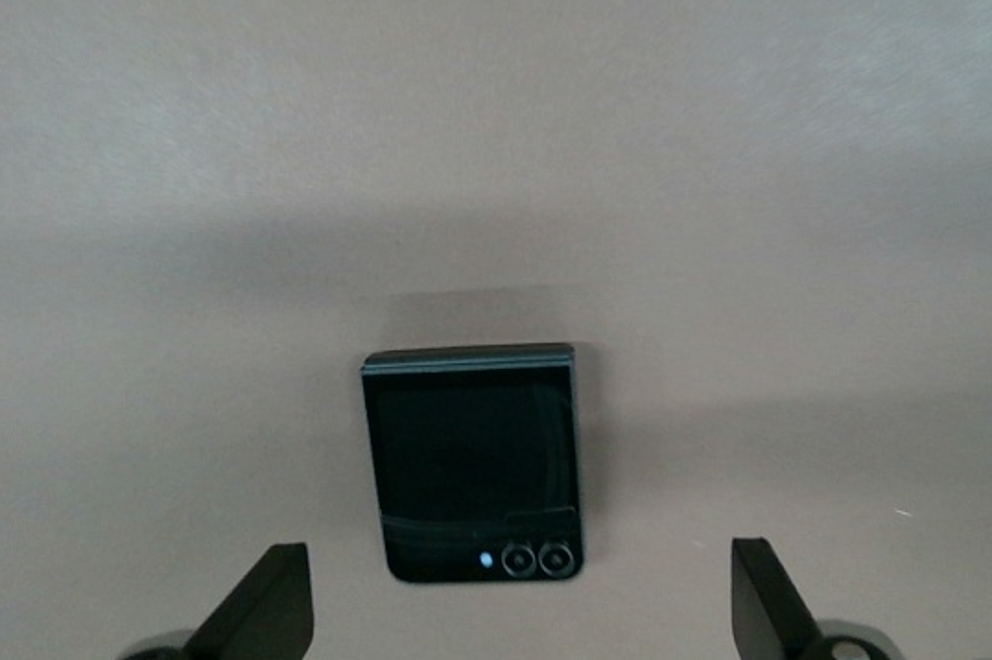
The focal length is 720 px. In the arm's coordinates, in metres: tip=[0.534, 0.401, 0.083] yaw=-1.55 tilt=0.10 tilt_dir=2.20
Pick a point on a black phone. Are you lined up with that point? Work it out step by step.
Black phone: at (472, 424)
Where the gripper would land: (551, 441)
Offset right in the image ≈ -0.025 m
Offset up in the image ≈ 0.006 m
Image right, in the arm's axes = (cos(yaw), sin(yaw)) = (cos(-1.55), sin(-1.55)) = (0.021, -1.000)
Image up, in the arm's axes = (-sin(yaw), cos(yaw)) = (1.000, 0.021)
Move = offset right × image right + offset up × image up = -0.025 × (0.021, -1.000) + 0.006 × (1.000, 0.021) = (0.005, 0.025) m
Goal = tip + move = (0.534, 0.401) + (0.005, 0.025) = (0.539, 0.426) m
Distance to move = √(0.005² + 0.025²) = 0.025 m
Lined up (within 0.02 m)? 0.025 ≥ 0.02, so no
